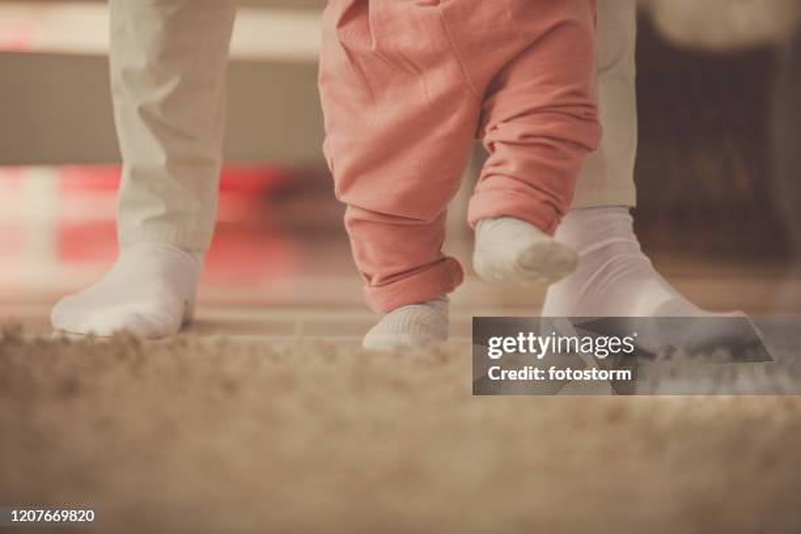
- What width must the gripper clear to close on the white adult sock at (611, 271)?
- 0.1 metres.
- How long is it, the pink pant cuff at (416, 287)?
- 0.1 metres.
- What's the camera's distance to the white adult sock at (611, 271)?
- 1.4 metres.
- What's the distance to the pink pant cuff at (416, 287) from the camera position?
- 1.4 metres.
